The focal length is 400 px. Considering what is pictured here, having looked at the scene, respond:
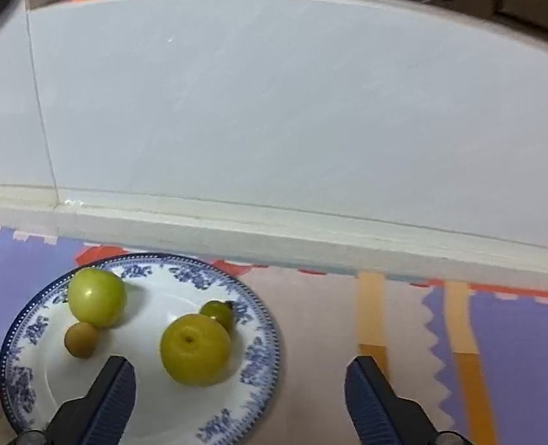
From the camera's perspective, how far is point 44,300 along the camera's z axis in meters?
0.301

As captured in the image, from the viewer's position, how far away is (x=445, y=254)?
13.72 inches

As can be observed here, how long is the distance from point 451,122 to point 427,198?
7.3 cm

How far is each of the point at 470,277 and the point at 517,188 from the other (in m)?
0.098

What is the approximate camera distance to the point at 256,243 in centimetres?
36.2

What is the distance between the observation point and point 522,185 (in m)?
0.313

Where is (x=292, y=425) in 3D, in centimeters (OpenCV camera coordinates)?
(1.4, 13.6, 24.5)

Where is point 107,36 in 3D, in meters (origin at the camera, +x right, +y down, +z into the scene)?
(-0.132, -0.156, 0.282)

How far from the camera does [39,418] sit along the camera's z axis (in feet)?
0.699

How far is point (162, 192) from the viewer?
0.363 metres

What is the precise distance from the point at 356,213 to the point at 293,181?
6.4 centimetres

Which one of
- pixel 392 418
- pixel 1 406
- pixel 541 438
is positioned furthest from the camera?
pixel 541 438

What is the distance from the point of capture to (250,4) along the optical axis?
26.3 centimetres

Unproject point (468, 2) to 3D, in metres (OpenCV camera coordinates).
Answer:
(0.179, -0.201, 0.292)

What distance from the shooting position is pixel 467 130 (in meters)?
0.295

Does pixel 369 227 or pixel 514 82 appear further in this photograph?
pixel 369 227

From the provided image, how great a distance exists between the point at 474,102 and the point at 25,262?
442 millimetres

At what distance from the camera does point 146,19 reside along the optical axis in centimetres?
27.3

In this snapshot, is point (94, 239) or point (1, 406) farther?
point (94, 239)

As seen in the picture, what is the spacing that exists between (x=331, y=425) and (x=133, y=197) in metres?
0.270

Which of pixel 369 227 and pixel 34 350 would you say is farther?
pixel 369 227

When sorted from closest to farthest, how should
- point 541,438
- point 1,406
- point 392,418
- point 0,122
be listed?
point 392,418
point 1,406
point 541,438
point 0,122

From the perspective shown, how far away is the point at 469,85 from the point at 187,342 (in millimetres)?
283
